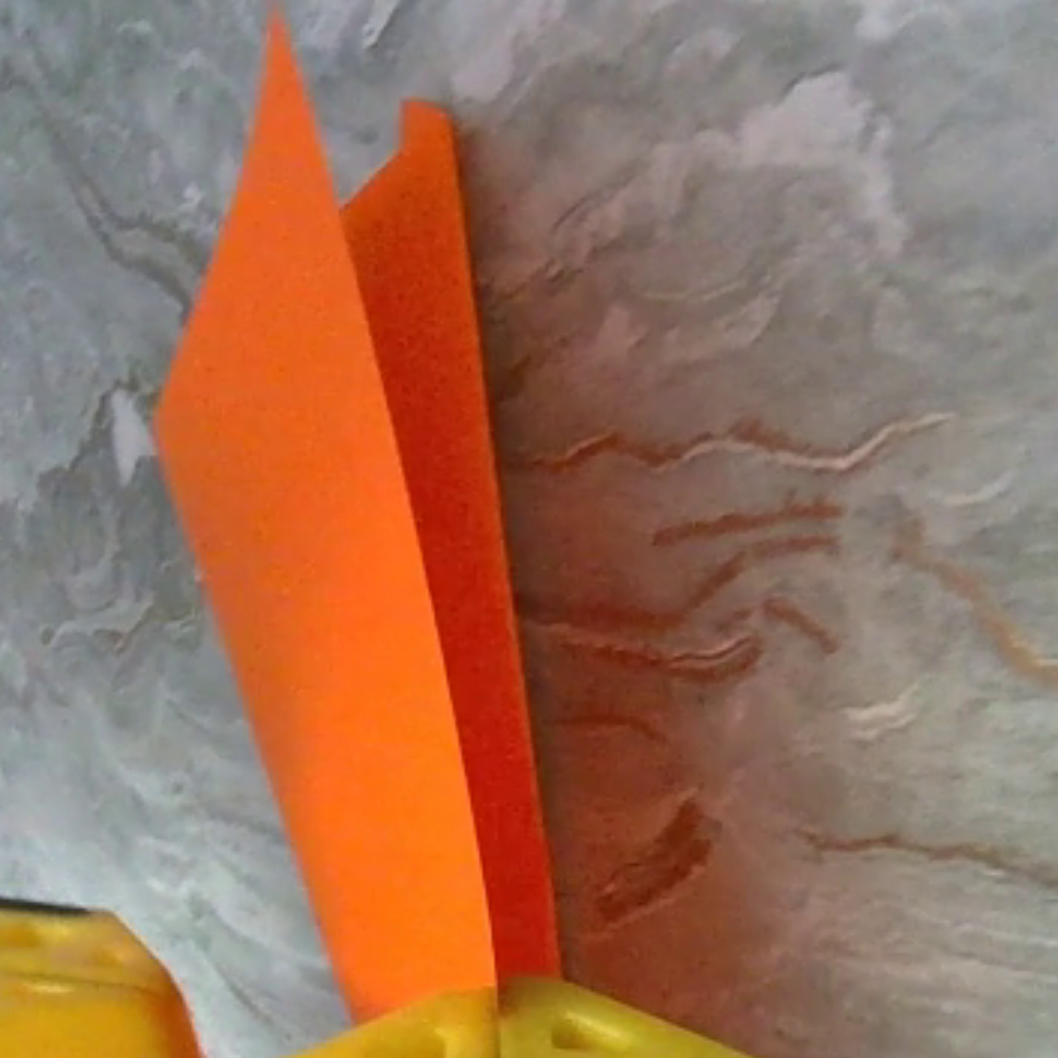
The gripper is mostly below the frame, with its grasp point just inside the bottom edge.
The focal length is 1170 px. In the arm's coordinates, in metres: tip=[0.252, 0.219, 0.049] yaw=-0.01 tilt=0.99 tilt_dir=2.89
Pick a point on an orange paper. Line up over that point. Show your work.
Orange paper: at (346, 561)
Where the gripper would land: (788, 920)
Gap right in the picture ≈ -0.062 m
Gap up in the picture ≈ 0.026 m
Picture right, in the arm's axes = (cos(yaw), sin(yaw)) = (cos(-0.01), sin(-0.01)) = (1.000, -0.010)
Picture up, in the arm's axes = (-sin(yaw), cos(yaw)) = (0.010, 1.000)
Move = gap right · picture right + gap up · picture up = -0.062 · (1.000, -0.010) + 0.026 · (0.010, 1.000) = (-0.062, 0.027) m
New position = tip + move = (0.252, 0.219) + (-0.062, 0.027) = (0.190, 0.246) m
Length of the move = √((-0.062)² + 0.027²) = 0.068 m
Lined up before the move (within 0.02 m)? 0.068 ≥ 0.02, so no
